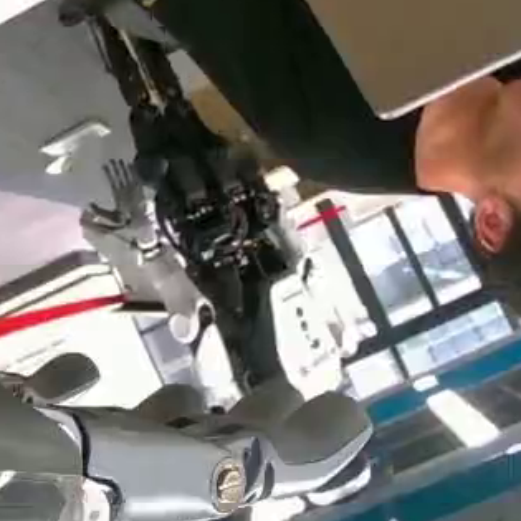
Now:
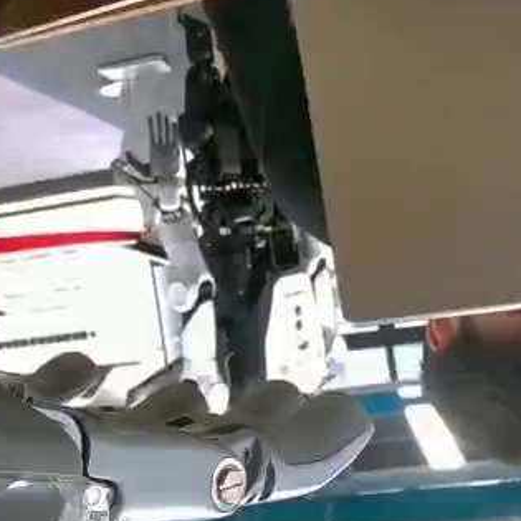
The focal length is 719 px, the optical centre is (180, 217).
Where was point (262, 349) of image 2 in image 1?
[275, 356]
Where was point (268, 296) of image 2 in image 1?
[267, 306]
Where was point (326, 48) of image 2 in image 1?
out of view
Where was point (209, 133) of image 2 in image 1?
[165, 166]
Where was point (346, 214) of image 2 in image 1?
[343, 31]
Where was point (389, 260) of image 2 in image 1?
[396, 53]
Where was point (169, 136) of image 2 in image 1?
[129, 178]
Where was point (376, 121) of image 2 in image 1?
out of view
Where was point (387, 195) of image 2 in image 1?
[375, 4]
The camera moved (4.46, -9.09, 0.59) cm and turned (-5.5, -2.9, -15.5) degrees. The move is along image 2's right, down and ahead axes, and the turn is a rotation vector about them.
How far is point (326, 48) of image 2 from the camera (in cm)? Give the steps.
Same point in image 1: out of view, so can't triangulate
Depth by eye ≈ 34.8 cm
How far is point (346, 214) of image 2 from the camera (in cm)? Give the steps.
Same point in image 1: (343, 31)
Lens distortion: small
With the camera's turn undone = (343, 31) rotated by (5.5, 2.9, 15.5) degrees = (442, 11)
Shift in y = 11 - 214 = -203 px
Pixels from centre = 11 - 217 = -206 px
Depth = (focal length * move down - pixels from centre * move ahead) / shift = (719 * (-9.09) - (-206) * 0.59) / (-203) = (-6535.71 - (-121.54)) / (-203) = -6414.17 / (-203) = 31.6 cm
